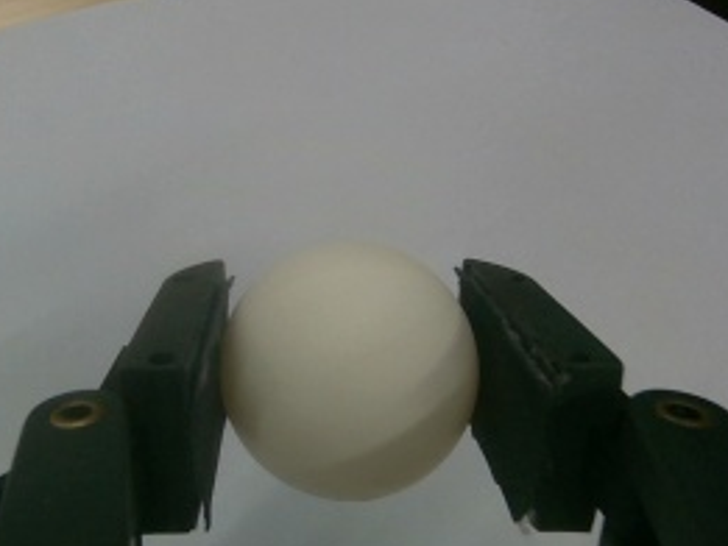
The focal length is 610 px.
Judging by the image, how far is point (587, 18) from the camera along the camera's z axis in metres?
0.369

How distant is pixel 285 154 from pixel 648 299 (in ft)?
0.481

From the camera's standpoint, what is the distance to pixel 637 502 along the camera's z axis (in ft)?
0.222

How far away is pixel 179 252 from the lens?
0.644 ft

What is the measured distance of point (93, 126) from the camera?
0.724 ft

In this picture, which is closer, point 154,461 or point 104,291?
point 154,461

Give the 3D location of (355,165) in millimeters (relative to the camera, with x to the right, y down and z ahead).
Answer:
(-4, -43, 244)

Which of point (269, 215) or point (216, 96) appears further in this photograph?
point (216, 96)

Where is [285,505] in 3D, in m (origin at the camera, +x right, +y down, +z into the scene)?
(-0.021, 0.061, 0.157)

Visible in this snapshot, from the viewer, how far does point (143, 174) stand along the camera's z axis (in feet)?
0.697

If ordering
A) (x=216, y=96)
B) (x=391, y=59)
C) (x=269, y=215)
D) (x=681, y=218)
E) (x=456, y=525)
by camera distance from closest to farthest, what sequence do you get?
(x=456, y=525), (x=269, y=215), (x=216, y=96), (x=681, y=218), (x=391, y=59)

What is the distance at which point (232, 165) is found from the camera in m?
0.226

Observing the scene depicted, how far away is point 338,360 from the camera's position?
0.077m

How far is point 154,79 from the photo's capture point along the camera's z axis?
0.805 feet

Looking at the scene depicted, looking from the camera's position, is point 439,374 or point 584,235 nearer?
point 439,374

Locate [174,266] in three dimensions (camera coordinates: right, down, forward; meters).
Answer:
(-0.062, -0.002, 0.192)

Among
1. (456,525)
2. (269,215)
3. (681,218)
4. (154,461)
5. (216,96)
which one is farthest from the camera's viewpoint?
(681,218)

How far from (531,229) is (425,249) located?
0.157 ft

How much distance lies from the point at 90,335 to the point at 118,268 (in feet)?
0.085

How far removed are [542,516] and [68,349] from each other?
0.456ft

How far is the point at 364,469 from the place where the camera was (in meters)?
0.078

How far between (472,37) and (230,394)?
0.945 ft

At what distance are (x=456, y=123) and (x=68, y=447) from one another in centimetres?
24.3
